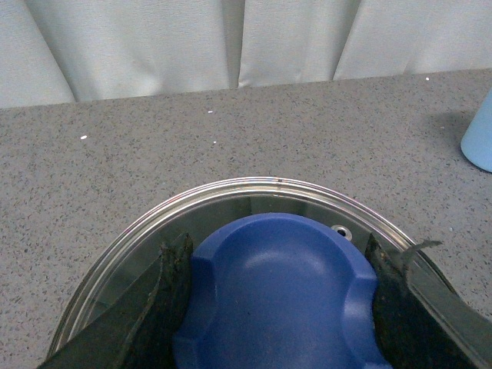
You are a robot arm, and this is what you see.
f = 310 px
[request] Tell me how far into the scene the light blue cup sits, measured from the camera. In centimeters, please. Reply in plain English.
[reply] About 30 cm.
